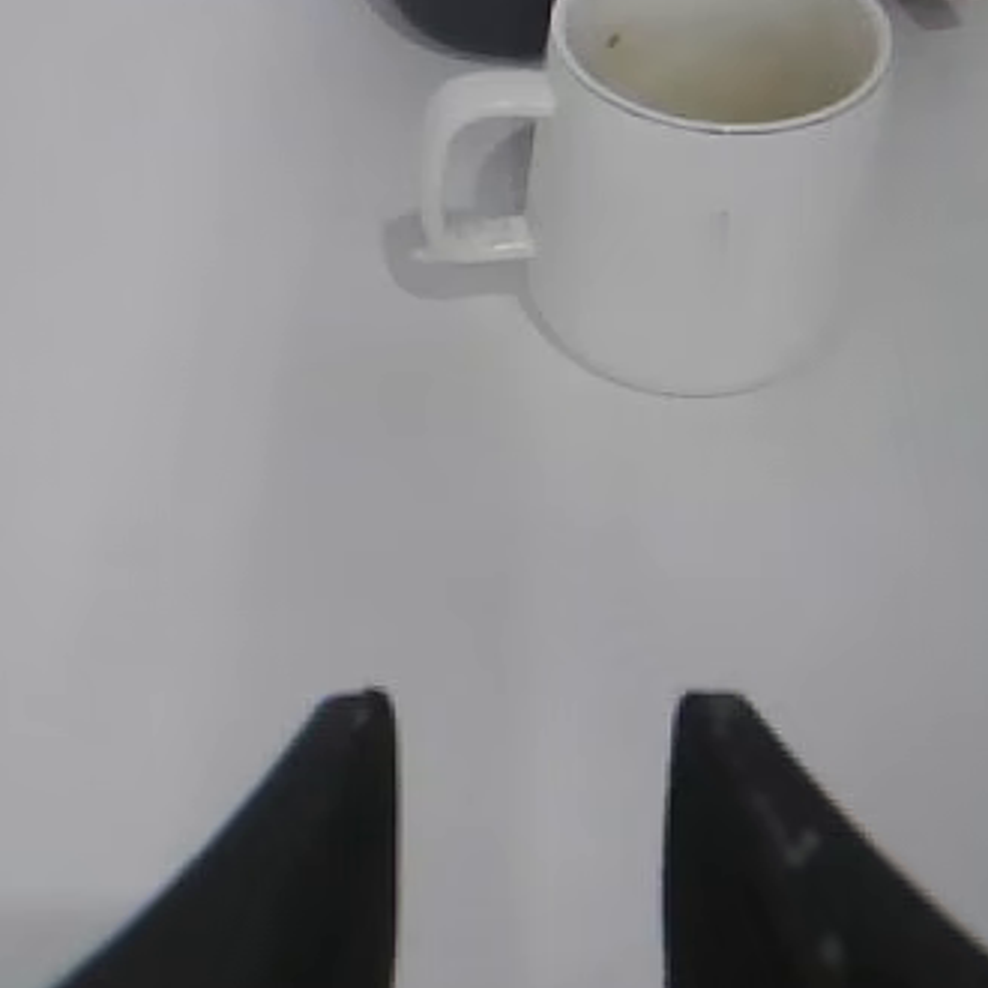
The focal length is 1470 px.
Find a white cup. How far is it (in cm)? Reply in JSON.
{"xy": [711, 157], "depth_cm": 33.0}
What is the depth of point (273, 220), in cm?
43.0
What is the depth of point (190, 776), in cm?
31.1
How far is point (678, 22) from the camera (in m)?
0.394
